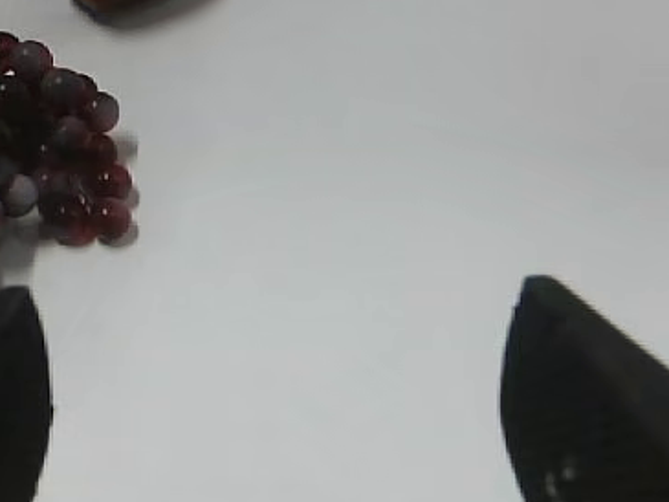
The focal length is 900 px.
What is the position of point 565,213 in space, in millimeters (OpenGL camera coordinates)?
(111, 18, -439)

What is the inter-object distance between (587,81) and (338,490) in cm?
26.8

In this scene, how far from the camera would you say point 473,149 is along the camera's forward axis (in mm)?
455

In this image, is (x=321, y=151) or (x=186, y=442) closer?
(x=186, y=442)

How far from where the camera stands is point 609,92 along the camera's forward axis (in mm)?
490

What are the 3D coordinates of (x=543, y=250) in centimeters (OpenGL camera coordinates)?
(9.7, 0.1, -42.6)

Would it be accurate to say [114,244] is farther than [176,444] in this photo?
Yes

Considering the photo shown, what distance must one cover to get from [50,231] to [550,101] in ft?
0.871

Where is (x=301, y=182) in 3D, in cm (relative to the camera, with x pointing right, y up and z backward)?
(-1.6, 3.3, -43.4)

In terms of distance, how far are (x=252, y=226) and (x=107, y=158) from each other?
73 mm

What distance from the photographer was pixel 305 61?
0.481 meters

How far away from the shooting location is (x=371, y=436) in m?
0.366

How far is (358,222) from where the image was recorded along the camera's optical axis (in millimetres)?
423

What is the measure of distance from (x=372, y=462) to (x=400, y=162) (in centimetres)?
15.3

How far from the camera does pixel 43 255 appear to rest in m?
0.396

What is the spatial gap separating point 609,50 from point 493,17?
0.067 m

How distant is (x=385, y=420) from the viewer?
37.0cm

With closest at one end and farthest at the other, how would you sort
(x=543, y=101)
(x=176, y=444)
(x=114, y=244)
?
(x=176, y=444), (x=114, y=244), (x=543, y=101)

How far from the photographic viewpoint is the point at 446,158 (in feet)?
1.478

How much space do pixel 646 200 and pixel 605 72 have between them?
0.290ft

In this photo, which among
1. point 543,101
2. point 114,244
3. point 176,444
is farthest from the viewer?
point 543,101

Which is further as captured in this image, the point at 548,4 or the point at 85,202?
the point at 548,4

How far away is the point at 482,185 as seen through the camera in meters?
0.443
